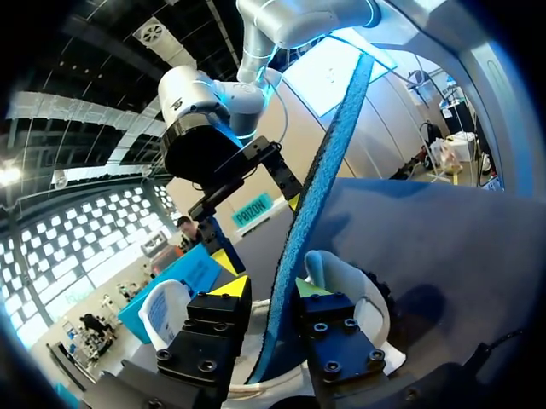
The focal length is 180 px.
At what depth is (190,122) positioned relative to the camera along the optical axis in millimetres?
138

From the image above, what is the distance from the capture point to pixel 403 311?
0.12 meters

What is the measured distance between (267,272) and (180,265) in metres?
0.29

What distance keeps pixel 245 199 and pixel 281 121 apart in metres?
1.08

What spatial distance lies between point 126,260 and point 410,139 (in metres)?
7.90

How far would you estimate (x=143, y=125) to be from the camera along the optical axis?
13.521 ft

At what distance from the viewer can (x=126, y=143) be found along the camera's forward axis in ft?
13.60

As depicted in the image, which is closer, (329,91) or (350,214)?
(350,214)

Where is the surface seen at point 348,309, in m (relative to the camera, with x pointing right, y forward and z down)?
(0.036, 0.069, 0.047)

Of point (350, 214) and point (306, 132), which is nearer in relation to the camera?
point (350, 214)

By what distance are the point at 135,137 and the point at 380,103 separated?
20.946ft

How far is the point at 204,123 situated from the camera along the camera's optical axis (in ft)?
0.46

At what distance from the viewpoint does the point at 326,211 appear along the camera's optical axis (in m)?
0.53

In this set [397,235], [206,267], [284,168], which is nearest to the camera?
[284,168]

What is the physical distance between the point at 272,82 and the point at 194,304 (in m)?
0.69

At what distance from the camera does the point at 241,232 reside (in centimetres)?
179.0

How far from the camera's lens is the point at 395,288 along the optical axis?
153mm

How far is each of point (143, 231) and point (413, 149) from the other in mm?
7883

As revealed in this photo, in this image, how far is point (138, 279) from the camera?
14.907ft

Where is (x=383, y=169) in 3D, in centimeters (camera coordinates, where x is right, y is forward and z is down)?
(144.3, 196.9, -51.3)

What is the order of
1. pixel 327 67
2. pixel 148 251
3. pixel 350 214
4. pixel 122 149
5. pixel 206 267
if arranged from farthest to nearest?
pixel 122 149, pixel 148 251, pixel 327 67, pixel 206 267, pixel 350 214

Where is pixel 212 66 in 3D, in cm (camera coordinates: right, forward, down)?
(-171.9, 377.5, -412.2)

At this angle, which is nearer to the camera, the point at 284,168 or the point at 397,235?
the point at 284,168
